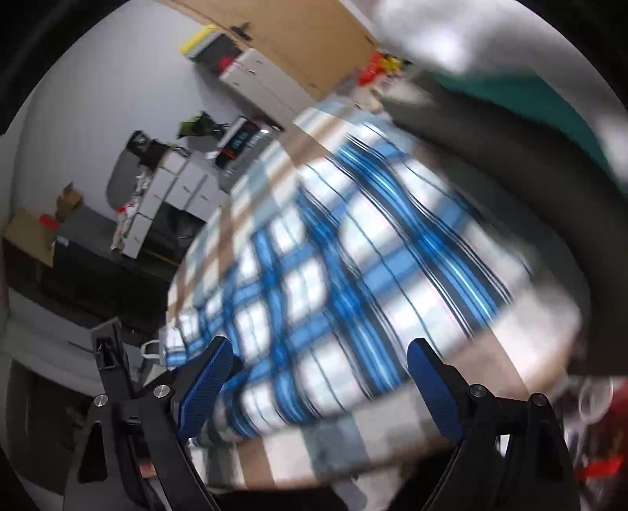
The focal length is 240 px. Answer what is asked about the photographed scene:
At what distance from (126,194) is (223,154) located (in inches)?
42.36

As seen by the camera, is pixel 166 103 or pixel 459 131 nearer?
pixel 459 131

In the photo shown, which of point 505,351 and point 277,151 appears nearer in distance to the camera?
point 505,351

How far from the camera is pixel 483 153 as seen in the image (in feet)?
0.524

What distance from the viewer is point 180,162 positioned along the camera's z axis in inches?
50.52

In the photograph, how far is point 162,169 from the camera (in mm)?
1228

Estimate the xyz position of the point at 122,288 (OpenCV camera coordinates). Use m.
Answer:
(-1.740, 0.147, 1.591)

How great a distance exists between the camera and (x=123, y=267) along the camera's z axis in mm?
1456

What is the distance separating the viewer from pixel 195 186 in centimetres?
139.5

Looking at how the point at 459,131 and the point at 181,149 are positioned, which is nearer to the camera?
the point at 459,131

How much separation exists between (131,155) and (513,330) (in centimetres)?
221.7

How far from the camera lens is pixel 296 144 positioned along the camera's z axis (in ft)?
1.474

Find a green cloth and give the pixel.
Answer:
(542, 102)

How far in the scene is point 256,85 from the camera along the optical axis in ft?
3.426

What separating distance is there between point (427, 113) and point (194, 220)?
1.824 m

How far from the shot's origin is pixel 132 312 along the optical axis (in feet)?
5.929

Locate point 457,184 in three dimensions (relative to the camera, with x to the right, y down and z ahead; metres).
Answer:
(0.128, -0.082, 0.191)

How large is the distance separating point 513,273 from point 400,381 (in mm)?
114
